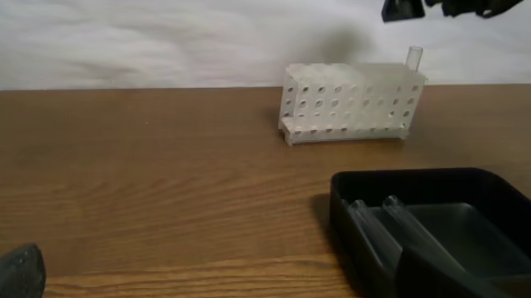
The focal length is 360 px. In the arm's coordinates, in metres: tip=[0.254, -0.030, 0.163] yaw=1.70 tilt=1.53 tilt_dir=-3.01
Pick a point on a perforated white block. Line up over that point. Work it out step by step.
Perforated white block: pixel (347, 101)
Spot straight below the gripper: below the picture
Gap right in the picture: about 0.164 m
Gap up in the picture: about 0.374 m
Picture right, in the arm's axes = (cos(yaw), sin(yaw)) = (cos(1.70), sin(1.70)) = (-0.129, 0.992)
Picture up, in the arm's axes = (-sin(yaw), cos(yaw)) = (-0.992, -0.129)
Move = gap right * picture right + gap up * picture up = 0.164 * (-0.129, 0.992) + 0.374 * (-0.992, -0.129) = (-0.392, 0.114) m
New position = tip + move = (0.254, -0.030) + (-0.392, 0.114) = (-0.138, 0.084) m
Distance to move = sqrt((-0.392)^2 + 0.114^2) = 0.408 m
Lined up already (within 0.02 m)? 0.408 >= 0.02, so no
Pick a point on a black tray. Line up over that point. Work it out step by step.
Black tray: pixel (512, 246)
Spot straight below the gripper: below the picture
Gap right in the picture: about 0.283 m
Gap up in the picture: about 0.188 m
Picture right, in the arm's axes = (cos(yaw), sin(yaw)) = (cos(1.70), sin(1.70)) = (-0.129, 0.992)
Picture up, in the arm's axes = (-sin(yaw), cos(yaw)) = (-0.992, -0.129)
Move = gap right * picture right + gap up * picture up = 0.283 * (-0.129, 0.992) + 0.188 * (-0.992, -0.129) = (-0.223, 0.256) m
New position = tip + move = (0.254, -0.030) + (-0.223, 0.256) = (0.031, 0.226) m
Distance to move = sqrt((-0.223)^2 + 0.256^2) = 0.340 m
Lined up already (within 0.02 m)? 0.340 >= 0.02, so no
